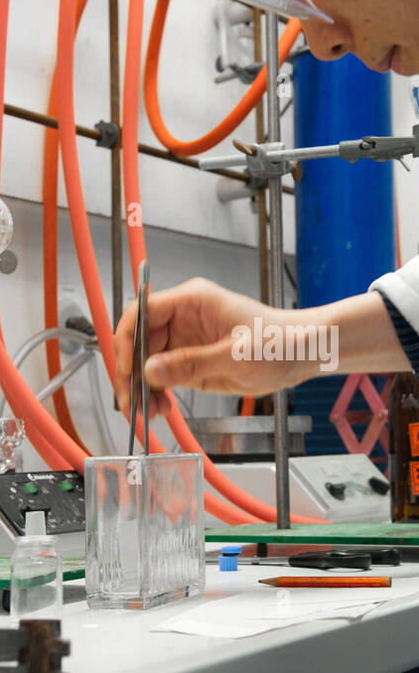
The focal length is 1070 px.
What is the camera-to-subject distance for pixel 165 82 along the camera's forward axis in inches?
83.1

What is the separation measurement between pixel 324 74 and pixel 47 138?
22.5 inches

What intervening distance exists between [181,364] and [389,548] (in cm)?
26

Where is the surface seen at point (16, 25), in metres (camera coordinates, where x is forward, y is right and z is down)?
(1.78, -0.31, -0.50)

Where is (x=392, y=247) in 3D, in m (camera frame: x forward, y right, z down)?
(1.97, 0.34, -0.16)

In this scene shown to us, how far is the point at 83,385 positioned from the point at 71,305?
0.47ft

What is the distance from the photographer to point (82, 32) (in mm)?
1930

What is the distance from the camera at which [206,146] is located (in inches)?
75.2

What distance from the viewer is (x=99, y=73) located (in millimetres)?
1943

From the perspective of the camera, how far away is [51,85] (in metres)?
1.82

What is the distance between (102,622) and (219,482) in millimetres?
738

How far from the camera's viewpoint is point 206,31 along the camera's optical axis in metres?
2.21

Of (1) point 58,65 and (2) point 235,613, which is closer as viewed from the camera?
(2) point 235,613

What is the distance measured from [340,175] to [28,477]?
1.13m

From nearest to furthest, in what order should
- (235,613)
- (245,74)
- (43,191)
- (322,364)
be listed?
1. (235,613)
2. (322,364)
3. (43,191)
4. (245,74)

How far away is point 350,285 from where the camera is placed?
6.37ft

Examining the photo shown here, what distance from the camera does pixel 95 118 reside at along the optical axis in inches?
75.6

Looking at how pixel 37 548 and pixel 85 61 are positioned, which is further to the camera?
pixel 85 61

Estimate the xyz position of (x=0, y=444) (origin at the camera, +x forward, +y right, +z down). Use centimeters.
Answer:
(106, -20, 11)

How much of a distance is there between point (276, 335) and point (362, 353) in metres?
0.08

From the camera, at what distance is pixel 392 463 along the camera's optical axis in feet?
4.55

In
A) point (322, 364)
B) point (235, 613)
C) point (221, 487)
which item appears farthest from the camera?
point (221, 487)
